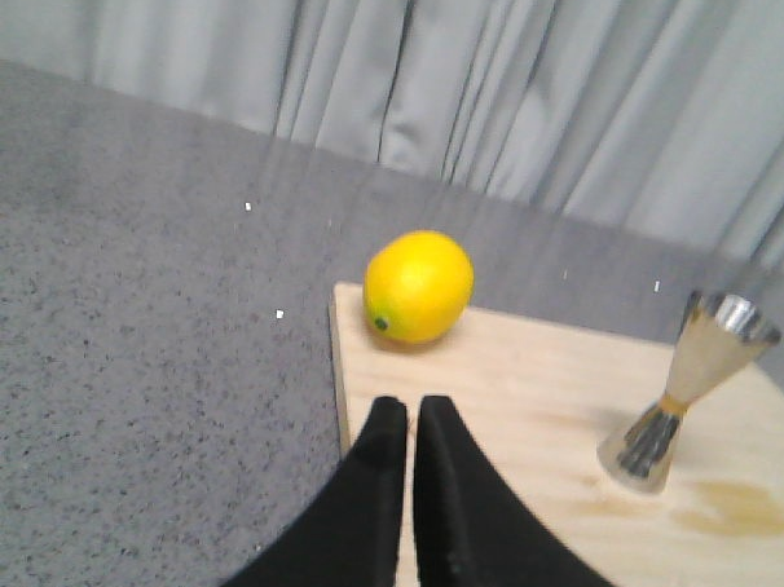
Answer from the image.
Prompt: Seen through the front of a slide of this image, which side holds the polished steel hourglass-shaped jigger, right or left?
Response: right

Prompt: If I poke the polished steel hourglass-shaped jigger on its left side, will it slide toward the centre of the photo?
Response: no

